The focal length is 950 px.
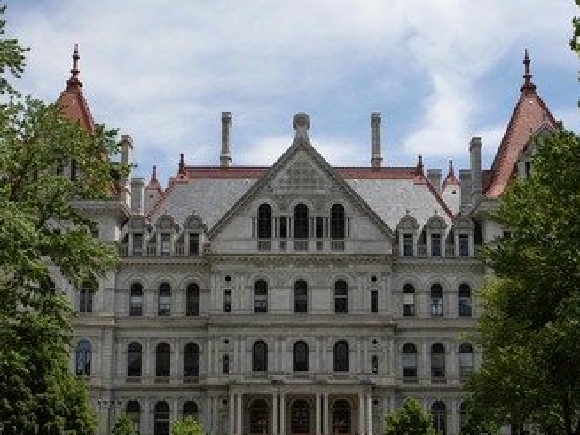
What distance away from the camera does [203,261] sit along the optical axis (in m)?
75.6

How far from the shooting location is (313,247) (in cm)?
7298

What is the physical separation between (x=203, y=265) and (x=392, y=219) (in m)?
16.4

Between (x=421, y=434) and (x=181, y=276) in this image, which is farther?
(x=181, y=276)

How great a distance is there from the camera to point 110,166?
34.7 m

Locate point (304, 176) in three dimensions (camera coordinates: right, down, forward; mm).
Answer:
(1116, -3091, 73724)

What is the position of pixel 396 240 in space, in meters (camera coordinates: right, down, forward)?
(8.54, 1.90, 75.92)

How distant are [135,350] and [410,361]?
21905mm

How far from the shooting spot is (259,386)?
70.3m

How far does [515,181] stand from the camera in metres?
38.9

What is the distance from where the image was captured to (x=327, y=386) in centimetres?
6992

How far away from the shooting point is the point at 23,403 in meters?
41.5

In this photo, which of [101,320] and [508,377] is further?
[101,320]

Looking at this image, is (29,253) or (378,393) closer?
(29,253)

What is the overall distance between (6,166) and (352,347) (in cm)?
4534

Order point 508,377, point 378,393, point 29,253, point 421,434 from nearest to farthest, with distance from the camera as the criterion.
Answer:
point 29,253, point 508,377, point 421,434, point 378,393

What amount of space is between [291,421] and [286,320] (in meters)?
7.88

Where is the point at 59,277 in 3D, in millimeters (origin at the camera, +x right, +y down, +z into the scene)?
(-18492, 4899, 76301)

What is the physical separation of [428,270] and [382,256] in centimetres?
510

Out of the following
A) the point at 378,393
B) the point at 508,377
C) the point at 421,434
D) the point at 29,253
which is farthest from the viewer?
the point at 378,393

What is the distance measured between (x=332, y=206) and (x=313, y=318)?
8876 mm

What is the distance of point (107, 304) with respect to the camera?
75233 mm

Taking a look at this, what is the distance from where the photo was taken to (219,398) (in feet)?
237
